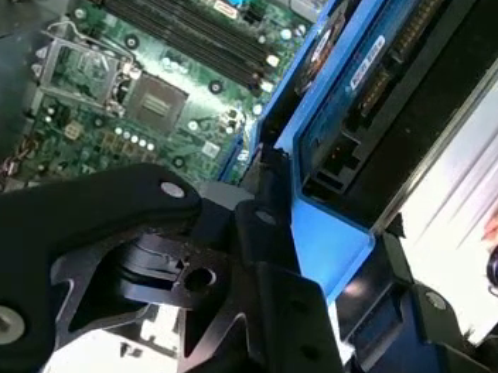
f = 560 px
The processor chip at (157, 102) is approximately 1.6 inches in width.
From where the picture was taken, the processor chip at (157, 102) is about 18.6 inches away.
